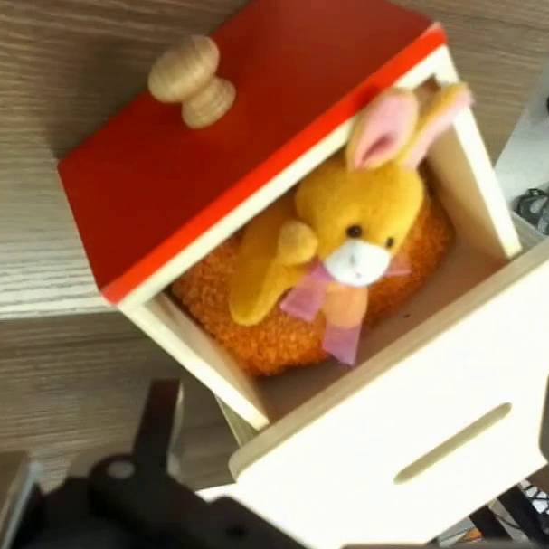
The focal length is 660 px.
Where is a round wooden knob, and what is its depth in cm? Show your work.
Pixel: (183, 75)
Opposite edges: (166, 51), (226, 111)
Size in the image = √((226 - 166)² + (111 - 51)²) = 85 px
Physical size ≈ 2.6 cm
Distance = focal length × physical size / size in the image = 660 × 2.6 / 85 = 20.2 cm
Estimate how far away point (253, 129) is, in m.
0.197
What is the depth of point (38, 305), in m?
0.296
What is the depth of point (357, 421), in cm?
25.1
